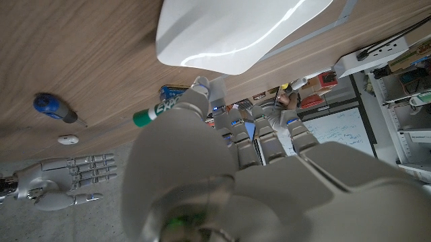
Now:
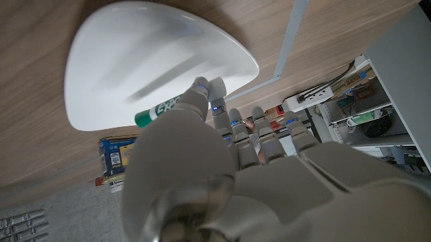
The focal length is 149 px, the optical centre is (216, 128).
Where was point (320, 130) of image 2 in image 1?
[369, 110]
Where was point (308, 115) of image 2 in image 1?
[356, 93]
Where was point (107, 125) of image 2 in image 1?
[177, 61]
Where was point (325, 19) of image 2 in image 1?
out of view
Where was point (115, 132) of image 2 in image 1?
[174, 80]
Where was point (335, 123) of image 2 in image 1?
[393, 102]
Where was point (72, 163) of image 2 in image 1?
[135, 112]
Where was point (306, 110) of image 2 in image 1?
[355, 87]
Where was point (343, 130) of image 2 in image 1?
[403, 111]
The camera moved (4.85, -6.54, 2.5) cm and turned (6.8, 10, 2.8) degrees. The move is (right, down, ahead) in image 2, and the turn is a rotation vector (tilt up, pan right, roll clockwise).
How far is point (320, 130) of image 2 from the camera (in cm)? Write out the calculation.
Match in image 1: (369, 110)
Lens distortion: small
Corrected for the turn = (369, 110) rotated by (-6.8, -10, -2.8) degrees = (322, 123)
Shift in y = 123 − 130 = -7 px, too small to triangulate
Depth ≈ 195.6 cm
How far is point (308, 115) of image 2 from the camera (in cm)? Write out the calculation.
Match in image 1: (356, 93)
Lens distortion: small
Corrected for the turn = (356, 93) rotated by (-6.8, -10, -2.8) degrees = (310, 109)
Shift in y = 109 − 115 = -6 px, too small to triangulate
Depth ≈ 193.5 cm
